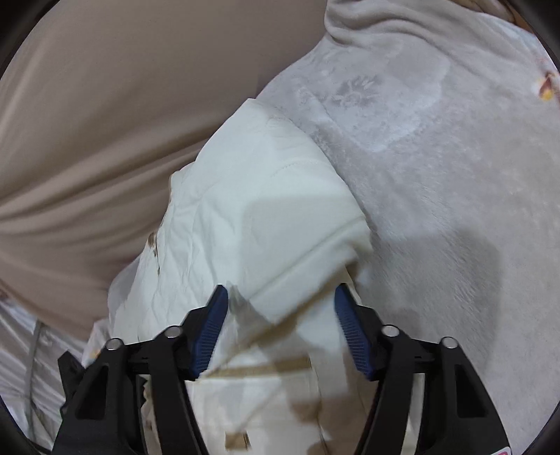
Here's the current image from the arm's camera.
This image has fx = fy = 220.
(1) Work out how far the blanket at [438, 175] is from pixel [176, 345]. In centimetres, please.
Solution: 17.2 centimetres
(2) Which is further off, pixel [176, 345] or the blanket at [438, 175]?
Solution: The blanket at [438, 175]
(3) Could you check if pixel [113, 274] is closer to the camera than 20 centimetres?
Solution: No
